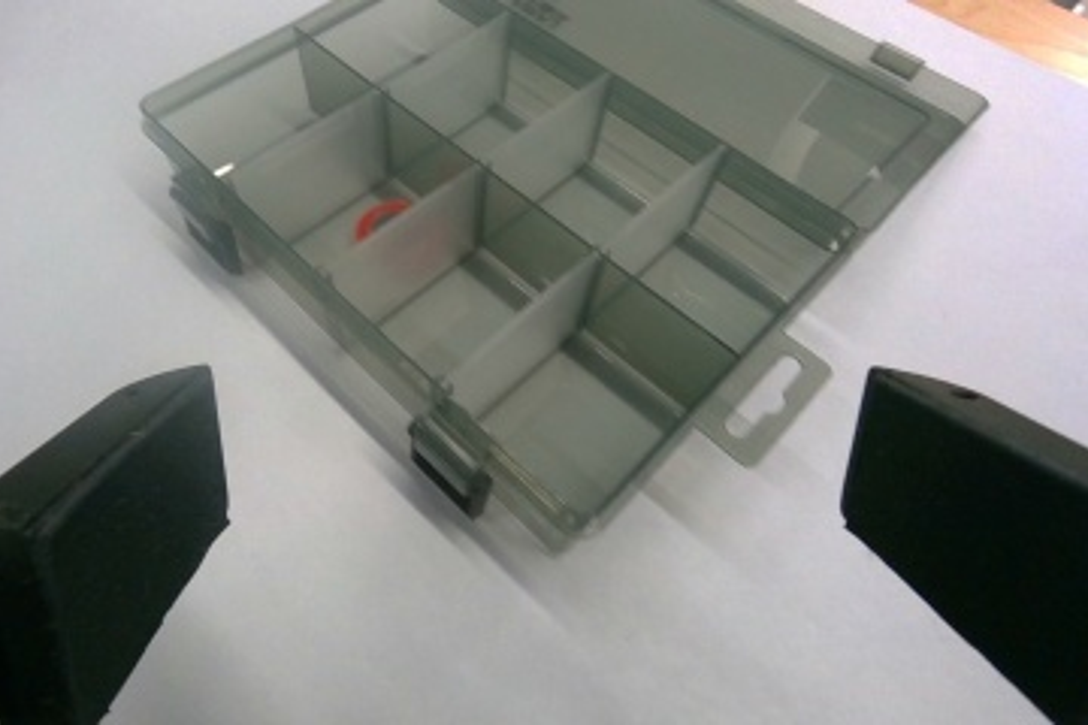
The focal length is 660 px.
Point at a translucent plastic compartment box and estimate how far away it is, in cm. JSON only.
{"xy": [554, 188], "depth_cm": 25.2}
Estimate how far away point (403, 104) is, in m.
0.230
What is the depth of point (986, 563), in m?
0.073
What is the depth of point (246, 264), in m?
0.234
